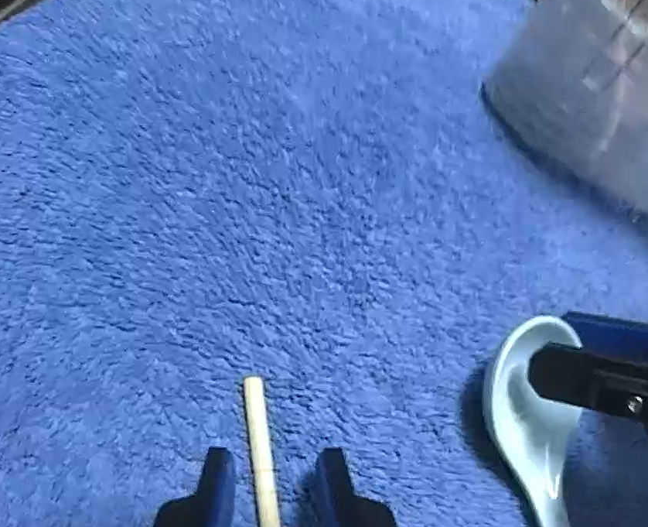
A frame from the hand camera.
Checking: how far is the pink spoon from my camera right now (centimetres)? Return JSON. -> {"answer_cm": null}
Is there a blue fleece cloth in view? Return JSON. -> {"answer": true}
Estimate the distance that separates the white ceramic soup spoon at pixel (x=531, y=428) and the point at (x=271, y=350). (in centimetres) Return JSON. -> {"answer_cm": 9}
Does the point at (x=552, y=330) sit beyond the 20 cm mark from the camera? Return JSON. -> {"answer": false}
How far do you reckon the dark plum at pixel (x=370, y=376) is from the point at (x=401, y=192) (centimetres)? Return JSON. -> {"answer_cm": null}
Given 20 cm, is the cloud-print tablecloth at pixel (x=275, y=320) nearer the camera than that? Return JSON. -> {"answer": null}
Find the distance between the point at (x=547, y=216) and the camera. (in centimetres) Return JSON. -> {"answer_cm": 21}
